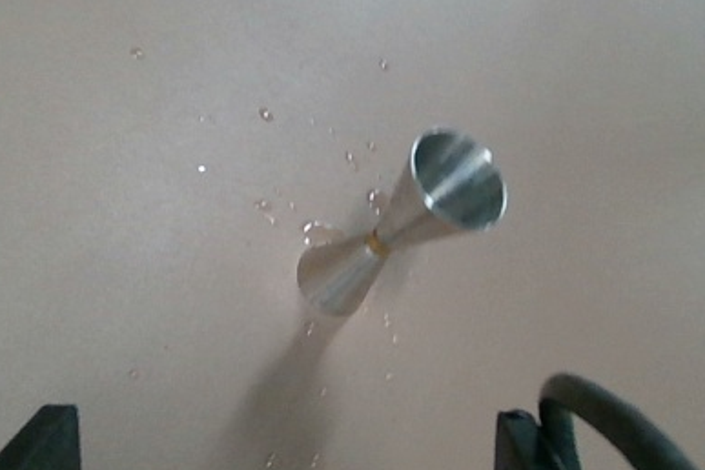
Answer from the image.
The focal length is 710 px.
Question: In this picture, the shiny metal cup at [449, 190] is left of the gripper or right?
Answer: right

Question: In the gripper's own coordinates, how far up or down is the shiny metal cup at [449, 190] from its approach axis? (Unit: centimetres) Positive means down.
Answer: -4.4

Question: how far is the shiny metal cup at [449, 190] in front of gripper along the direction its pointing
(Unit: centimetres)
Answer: 14.8

